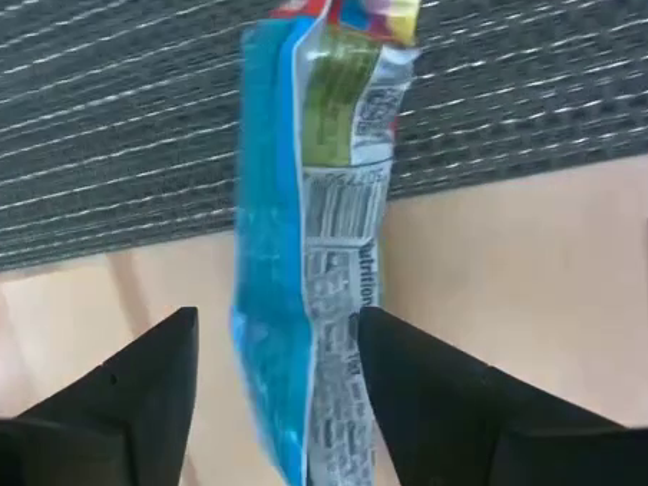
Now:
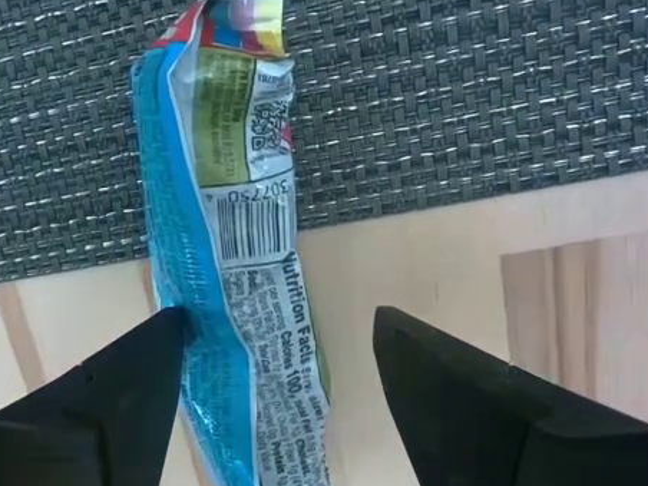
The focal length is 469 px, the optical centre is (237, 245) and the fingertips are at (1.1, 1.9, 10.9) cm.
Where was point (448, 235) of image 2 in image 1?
[583, 198]
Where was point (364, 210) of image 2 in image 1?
[488, 172]
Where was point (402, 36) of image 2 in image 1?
out of view
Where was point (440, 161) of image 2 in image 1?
[580, 116]
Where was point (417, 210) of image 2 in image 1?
[549, 170]
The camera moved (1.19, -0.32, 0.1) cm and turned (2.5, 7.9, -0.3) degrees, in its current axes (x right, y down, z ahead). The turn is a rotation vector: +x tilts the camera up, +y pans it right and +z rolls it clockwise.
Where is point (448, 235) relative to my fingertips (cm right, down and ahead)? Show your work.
In image 1: (583, 198)
Lens distortion: too large to triangulate
Depth by eye ≈ 11.5 cm
Right of the camera = (x - centre x) * depth / focal length = (448 - 237) * 11.5 / 469 = 5.2 cm
Down from the camera = (y - centre y) * depth / focal length = (235 - 245) * 11.5 / 469 = -0.2 cm
Offset = (right, down, depth) - fingertips = (5.2, -0.2, 11.5) - (1.1, 1.9, 10.9) = (4.1, -2.1, 0.6) cm
Would closing now pinch that exact spot? maybe
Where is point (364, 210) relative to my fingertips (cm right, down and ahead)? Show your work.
In image 1: (488, 172)
Lens distortion: small
Corrected for the turn = (488, 172) rotated by (-2.5, -7.9, 0.3) degrees = (409, 198)
Disparity in x = 409 - 364 = 45 px
Pixels from centre = 409 - 237 = 172 px
Depth = (focal length * move right - pixels from centre * move ahead) / disparity = (469 * 1.19 - 172 * 0.1) / 45 = (558.11 - 17.2) / 45 = 540.91 / 45 = 12.0 cm
Right of the camera = (x - centre x) * depth / focal length = (364 - 237) * 12.0 / 469 = 3.2 cm
Down from the camera = (y - centre y) * depth / focal length = (210 - 245) * 12.0 / 469 = -0.9 cm
Offset = (right, down, depth) - fingertips = (3.2, -0.9, 12.0) - (1.1, 1.9, 10.9) = (2.1, -2.8, 1.1) cm
Would closing now pinch that exact spot? no
